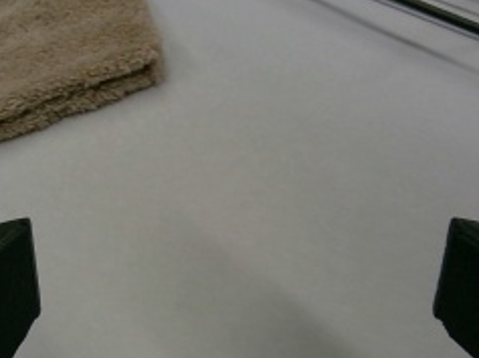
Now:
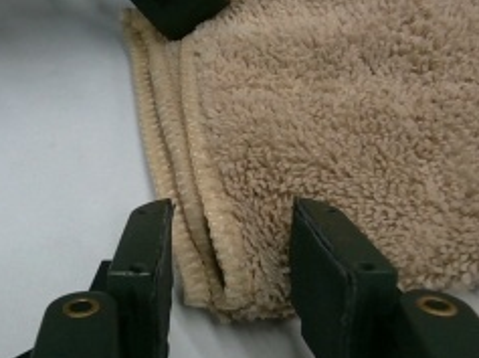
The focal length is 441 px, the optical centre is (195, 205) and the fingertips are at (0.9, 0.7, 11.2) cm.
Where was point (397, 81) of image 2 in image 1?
[36, 31]
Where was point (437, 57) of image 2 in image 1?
[55, 15]
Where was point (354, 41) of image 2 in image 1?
[13, 18]
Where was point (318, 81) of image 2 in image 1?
out of view
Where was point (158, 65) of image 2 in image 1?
out of view
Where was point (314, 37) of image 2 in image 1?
out of view
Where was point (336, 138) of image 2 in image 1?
out of view
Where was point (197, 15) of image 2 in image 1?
out of view
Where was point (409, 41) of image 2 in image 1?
[40, 11]
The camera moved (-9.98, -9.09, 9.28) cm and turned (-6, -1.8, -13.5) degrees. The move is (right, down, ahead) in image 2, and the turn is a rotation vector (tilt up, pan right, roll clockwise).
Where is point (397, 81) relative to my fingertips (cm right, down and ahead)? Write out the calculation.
In image 1: (36, 31)
Lens distortion: small
Without the rotation = (36, 31) rotated by (6, 1.8, 13.5) degrees = (96, -55)
Disparity in x = 96 - 397 = -301 px
Pixels from centre = 96 - 195 = -99 px
Depth = (focal length · move right - pixels from centre · move ahead) / disparity = (441 · (-9.98) - (-99) · 9.28) / (-301) = (-4401.18 - (-918.72)) / (-301) = -3482.46 / (-301) = 11.6 cm
Right of the camera = (x - centre x) · depth / focal length = (397 - 195) · 11.6 / 441 = 5.3 cm
Down from the camera = (y - centre y) · depth / focal length = (81 - 205) · 11.6 / 441 = -3.3 cm
Offset = (right, down, depth) - fingertips = (5.3, -3.3, 11.6) - (0.9, 0.7, 11.2) = (4.4, -4.0, 0.4) cm
If I closed now, would that point be between the fingertips? no
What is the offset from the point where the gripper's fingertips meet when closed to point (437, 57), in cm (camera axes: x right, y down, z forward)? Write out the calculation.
In image 1: (55, 15)
Lens distortion: small
Without the rotation = (55, 15) rotated by (6, 1.8, 13.5) degrees = (118, -68)
Disparity in x = 118 - 437 = -319 px
Pixels from centre = 118 - 195 = -77 px
Depth = (focal length · move right - pixels from centre · move ahead) / disparity = (441 · (-9.98) - (-77) · 9.28) / (-319) = (-4401.18 - (-714.56)) / (-319) = -3686.62 / (-319) = 11.6 cm
Right of the camera = (x - centre x) · depth / focal length = (437 - 195) · 11.6 / 441 = 6.4 cm
Down from the camera = (y - centre y) · depth / focal length = (57 - 205) · 11.6 / 441 = -3.9 cm
Offset = (right, down, depth) - fingertips = (6.4, -3.9, 11.6) - (0.9, 0.7, 11.2) = (5.5, -4.6, 0.4) cm
If I closed now, would that point be between the fingertips? no
